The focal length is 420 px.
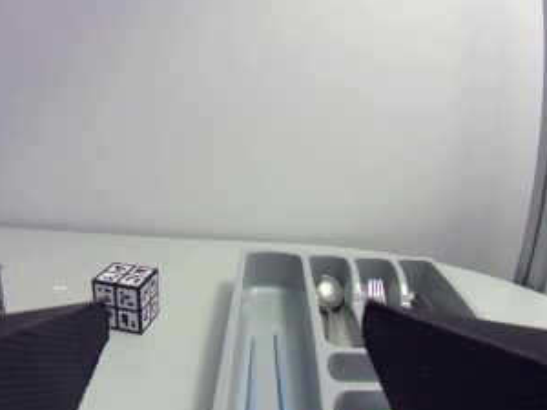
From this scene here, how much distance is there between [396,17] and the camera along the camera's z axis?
0.752 meters

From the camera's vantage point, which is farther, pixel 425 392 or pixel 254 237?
pixel 254 237

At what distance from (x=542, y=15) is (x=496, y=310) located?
0.731 meters

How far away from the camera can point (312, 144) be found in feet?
2.614

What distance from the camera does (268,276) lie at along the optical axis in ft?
1.912

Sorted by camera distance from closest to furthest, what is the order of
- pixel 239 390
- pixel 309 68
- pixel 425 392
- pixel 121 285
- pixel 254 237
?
pixel 425 392
pixel 239 390
pixel 121 285
pixel 309 68
pixel 254 237

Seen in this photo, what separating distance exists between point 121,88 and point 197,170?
0.219 m

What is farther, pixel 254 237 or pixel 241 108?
pixel 254 237

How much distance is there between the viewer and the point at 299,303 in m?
0.503

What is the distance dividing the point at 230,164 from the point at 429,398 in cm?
73.6

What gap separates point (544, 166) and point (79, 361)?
754 millimetres

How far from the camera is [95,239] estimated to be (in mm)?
736

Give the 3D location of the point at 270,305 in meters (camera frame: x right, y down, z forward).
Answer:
(-0.003, 0.132, 0.536)

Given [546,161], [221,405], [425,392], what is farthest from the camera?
[546,161]

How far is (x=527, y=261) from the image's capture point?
2.147 feet

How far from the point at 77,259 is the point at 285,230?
0.404 m

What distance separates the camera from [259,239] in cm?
83.1

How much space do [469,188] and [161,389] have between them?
0.769 meters

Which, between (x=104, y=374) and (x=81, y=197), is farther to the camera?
(x=81, y=197)

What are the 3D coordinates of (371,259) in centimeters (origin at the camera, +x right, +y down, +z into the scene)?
(13.9, 7.7, 57.4)

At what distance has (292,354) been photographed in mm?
424

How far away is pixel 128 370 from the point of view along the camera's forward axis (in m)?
0.366

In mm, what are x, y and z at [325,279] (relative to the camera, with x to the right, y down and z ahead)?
(73, 103, 568)
